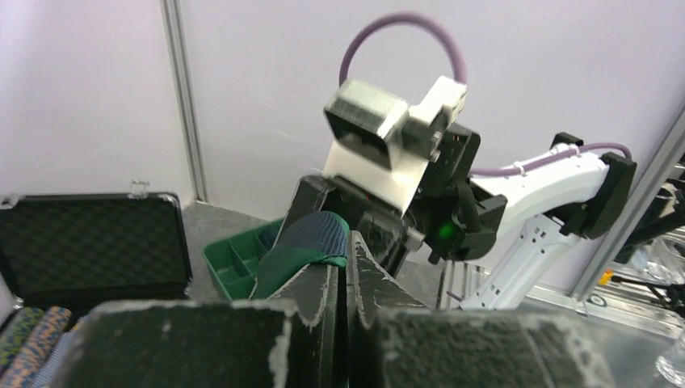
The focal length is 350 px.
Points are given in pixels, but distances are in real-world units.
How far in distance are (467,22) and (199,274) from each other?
738 millimetres

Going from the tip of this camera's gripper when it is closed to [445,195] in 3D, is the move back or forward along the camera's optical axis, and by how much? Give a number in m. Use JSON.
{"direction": "forward", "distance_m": 0.138}

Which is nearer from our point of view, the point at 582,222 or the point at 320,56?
the point at 582,222

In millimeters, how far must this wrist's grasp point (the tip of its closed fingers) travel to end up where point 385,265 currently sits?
60

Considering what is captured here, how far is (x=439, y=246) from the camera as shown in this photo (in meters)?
0.31

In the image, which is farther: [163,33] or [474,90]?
[163,33]

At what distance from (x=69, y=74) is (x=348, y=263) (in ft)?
2.50

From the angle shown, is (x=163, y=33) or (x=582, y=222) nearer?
(x=582, y=222)

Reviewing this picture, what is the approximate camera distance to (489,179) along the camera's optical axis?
0.36 meters

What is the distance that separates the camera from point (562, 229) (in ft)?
1.50

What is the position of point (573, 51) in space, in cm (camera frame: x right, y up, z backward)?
(38.3, 24.4, -58.6)

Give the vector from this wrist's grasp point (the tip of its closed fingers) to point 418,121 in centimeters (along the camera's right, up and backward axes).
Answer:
(3.8, 5.7, -3.2)

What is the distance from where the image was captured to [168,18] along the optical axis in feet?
2.54

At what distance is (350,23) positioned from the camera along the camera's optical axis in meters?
0.68

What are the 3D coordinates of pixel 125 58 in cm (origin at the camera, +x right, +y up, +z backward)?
(-46.0, 28.2, -71.5)

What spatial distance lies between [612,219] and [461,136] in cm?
34.0

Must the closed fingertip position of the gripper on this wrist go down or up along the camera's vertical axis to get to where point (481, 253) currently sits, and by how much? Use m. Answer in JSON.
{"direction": "down", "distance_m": 0.035}

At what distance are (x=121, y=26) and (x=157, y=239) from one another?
1.435 feet

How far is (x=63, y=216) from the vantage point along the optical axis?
56.2 cm

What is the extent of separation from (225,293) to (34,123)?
44.0 centimetres

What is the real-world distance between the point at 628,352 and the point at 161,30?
119.3cm

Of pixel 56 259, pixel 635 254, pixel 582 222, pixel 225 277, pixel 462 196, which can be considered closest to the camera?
pixel 462 196

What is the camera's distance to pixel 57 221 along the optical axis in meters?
0.56

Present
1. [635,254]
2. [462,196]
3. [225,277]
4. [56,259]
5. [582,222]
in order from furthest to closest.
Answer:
[635,254] → [225,277] → [56,259] → [582,222] → [462,196]

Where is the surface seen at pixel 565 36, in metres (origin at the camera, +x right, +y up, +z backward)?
(0.366, 0.266, -0.580)

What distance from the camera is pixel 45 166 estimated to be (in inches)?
24.73

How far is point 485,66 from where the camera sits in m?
0.64
